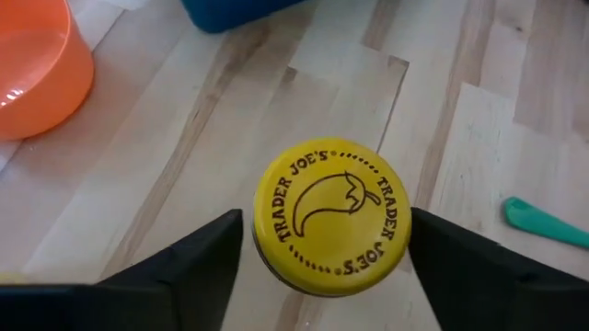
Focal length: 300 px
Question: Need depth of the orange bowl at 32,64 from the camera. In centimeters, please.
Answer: Around 21.7cm

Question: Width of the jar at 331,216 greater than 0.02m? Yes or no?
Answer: Yes

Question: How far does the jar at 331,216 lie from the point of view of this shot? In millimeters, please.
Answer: Around 86mm

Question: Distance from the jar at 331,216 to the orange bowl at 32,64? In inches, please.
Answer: Around 10.2in

